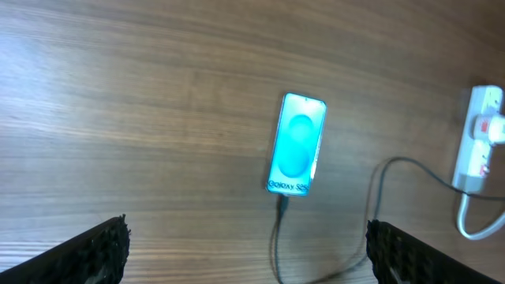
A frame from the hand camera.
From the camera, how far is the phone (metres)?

0.376

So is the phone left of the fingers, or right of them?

right

